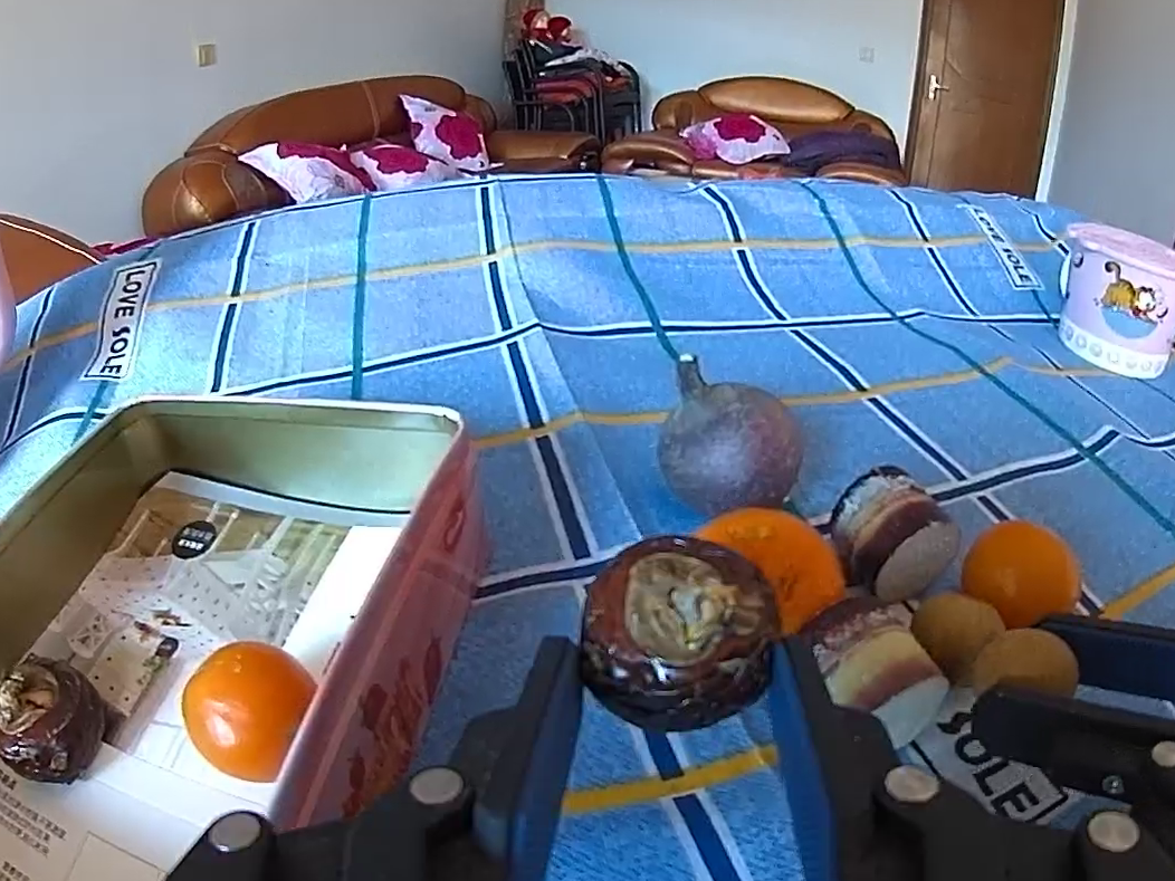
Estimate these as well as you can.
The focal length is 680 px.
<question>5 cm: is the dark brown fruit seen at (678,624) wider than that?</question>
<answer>no</answer>
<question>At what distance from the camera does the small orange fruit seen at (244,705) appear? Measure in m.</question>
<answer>I'd say 0.120 m.</answer>
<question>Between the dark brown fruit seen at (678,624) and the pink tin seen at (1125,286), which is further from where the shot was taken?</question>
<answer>The pink tin is further.</answer>
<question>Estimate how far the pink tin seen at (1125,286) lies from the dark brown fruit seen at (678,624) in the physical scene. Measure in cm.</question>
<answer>Around 40.2 cm.</answer>
